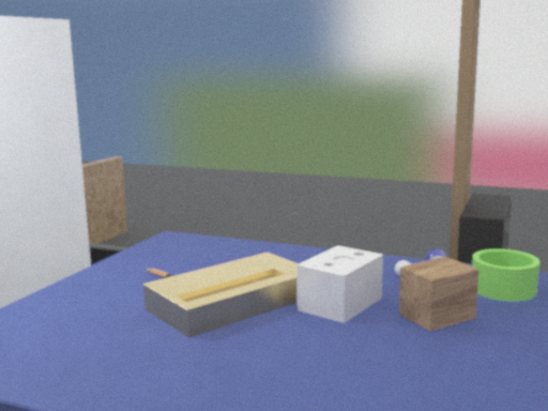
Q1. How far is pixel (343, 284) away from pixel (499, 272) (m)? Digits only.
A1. 0.239

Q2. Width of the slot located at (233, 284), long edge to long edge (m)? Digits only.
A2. 0.030

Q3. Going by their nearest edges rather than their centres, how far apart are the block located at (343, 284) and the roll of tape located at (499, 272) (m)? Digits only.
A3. 0.141

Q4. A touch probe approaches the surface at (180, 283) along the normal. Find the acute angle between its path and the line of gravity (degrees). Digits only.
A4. 0

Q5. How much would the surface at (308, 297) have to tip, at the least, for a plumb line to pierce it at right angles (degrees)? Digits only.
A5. 90

